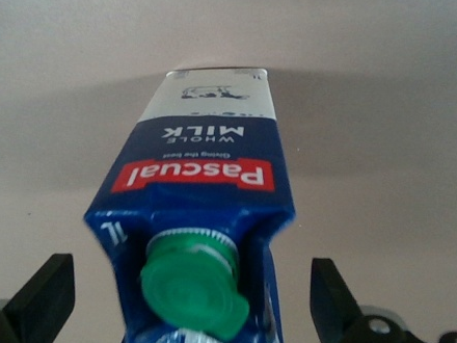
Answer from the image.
Query: Would you mind estimating how wide the green cap at (190, 270) is in inches? Reply in plain English.
Result: The green cap at (190, 270) is roughly 1.1 inches across.
Query: What's the z-distance of the green cap at (190, 270) from the camera in inches? Reply in plain English.
Result: Seen from the camera, the green cap at (190, 270) lies at a depth of 4.7 inches.
